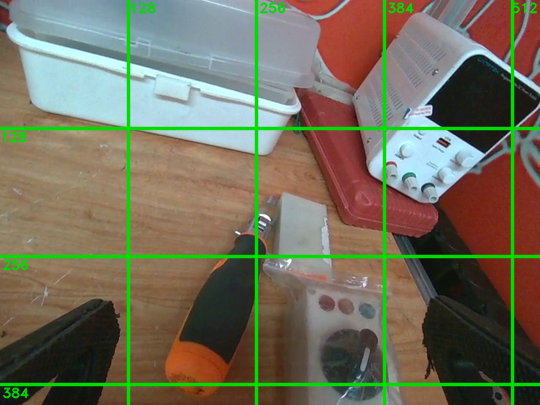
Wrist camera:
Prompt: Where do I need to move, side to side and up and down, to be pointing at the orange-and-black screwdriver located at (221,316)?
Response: left by 2.9 centimetres, down by 7.4 centimetres

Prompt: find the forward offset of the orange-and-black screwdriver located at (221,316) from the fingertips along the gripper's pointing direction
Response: 6.9 centimetres

